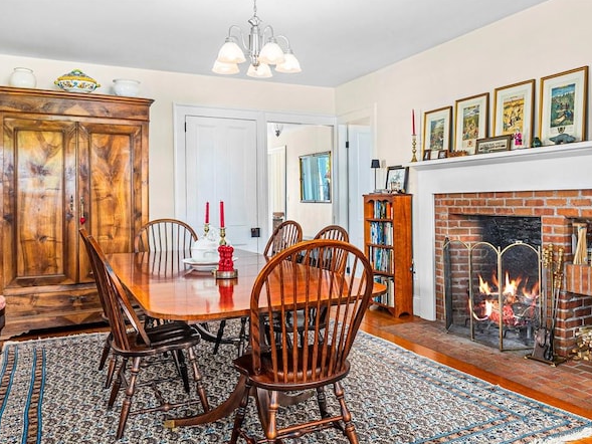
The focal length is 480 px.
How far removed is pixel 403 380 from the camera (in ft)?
9.42

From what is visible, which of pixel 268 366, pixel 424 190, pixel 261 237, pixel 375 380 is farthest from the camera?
pixel 261 237

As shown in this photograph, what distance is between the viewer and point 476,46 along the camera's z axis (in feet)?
12.7

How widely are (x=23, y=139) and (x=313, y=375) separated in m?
3.47

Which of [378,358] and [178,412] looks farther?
[378,358]

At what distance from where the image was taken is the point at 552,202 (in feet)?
10.7

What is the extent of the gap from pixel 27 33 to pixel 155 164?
1.60 meters

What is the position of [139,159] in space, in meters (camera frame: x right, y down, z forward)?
(-1.45, -0.58, 4.37)

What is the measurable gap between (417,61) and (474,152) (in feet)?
3.87

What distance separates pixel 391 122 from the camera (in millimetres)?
4846

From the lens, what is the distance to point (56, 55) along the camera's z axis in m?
4.34

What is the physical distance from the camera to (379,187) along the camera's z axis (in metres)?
5.08

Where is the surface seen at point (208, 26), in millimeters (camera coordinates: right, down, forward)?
(-681, -1522, 3697)

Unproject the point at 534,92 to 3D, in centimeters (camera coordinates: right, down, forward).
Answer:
(168, -91, 339)

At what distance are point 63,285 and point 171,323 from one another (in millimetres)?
1962

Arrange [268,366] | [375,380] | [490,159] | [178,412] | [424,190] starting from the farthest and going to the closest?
1. [424,190]
2. [490,159]
3. [375,380]
4. [178,412]
5. [268,366]

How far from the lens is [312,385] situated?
1.76 metres

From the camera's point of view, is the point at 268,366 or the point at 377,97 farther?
the point at 377,97

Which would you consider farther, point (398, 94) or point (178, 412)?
point (398, 94)

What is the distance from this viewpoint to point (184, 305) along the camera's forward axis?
1.76m

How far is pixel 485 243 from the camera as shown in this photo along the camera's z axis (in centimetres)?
356

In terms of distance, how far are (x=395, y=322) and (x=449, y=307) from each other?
1.81ft

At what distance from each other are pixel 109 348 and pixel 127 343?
81 centimetres
